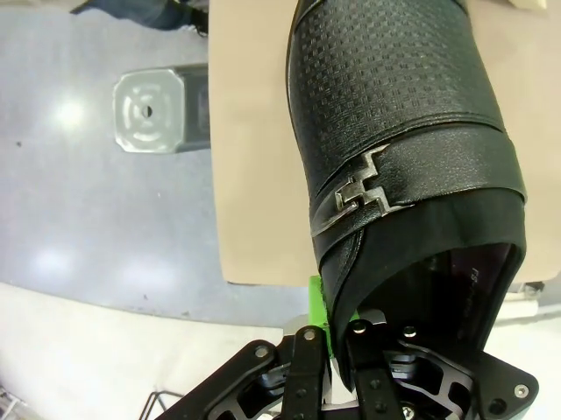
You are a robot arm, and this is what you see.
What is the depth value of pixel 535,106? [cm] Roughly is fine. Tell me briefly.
Depth: 33 cm.

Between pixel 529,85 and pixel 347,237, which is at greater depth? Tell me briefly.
pixel 529,85

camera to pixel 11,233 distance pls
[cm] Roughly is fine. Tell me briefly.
Depth: 160 cm.

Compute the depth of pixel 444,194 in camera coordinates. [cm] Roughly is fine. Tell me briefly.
Maybe 9 cm.

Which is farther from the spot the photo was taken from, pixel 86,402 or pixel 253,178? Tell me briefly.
Probably pixel 86,402.

